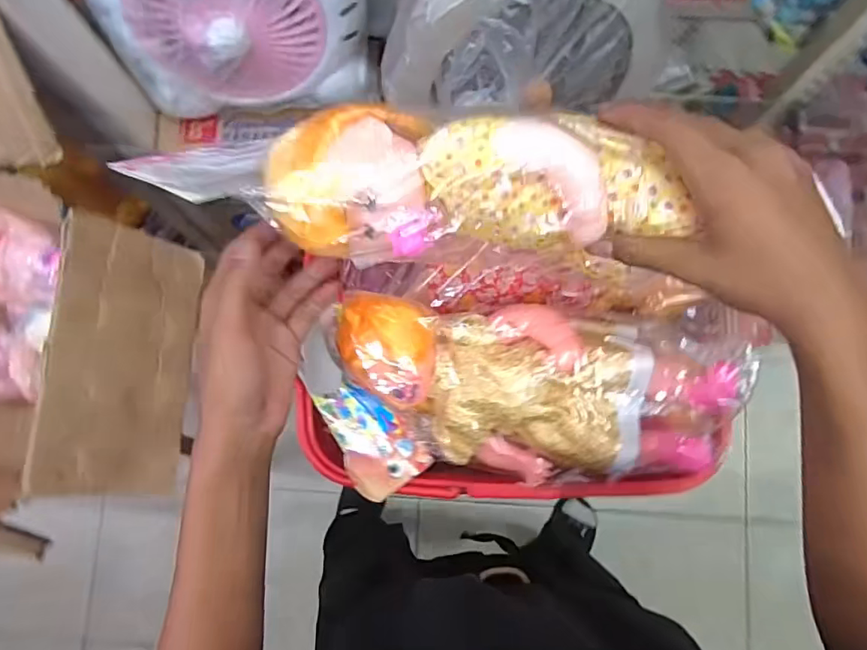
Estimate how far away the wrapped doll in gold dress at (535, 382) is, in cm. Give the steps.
Edge pixels: (312, 396), (730, 429)
True size ≈ 35.0 cm
Size in the image = √((730 - 312)² + (429 - 396)²) = 419 px
Focal length ≈ 550 px
Depth = focal length · true size / size in the image = 550 · 35.0 / 419 = 45.9 cm
